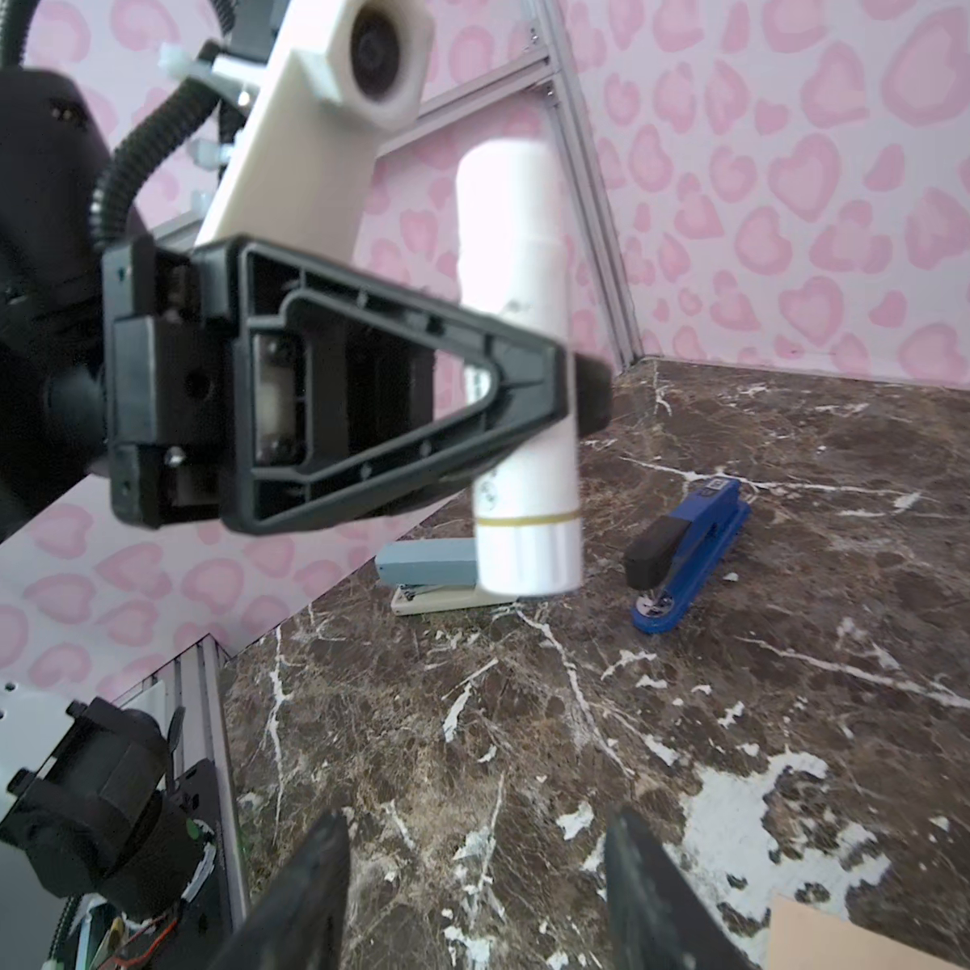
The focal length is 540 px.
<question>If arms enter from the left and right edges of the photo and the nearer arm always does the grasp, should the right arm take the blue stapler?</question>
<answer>yes</answer>
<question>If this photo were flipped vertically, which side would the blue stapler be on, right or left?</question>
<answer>right</answer>
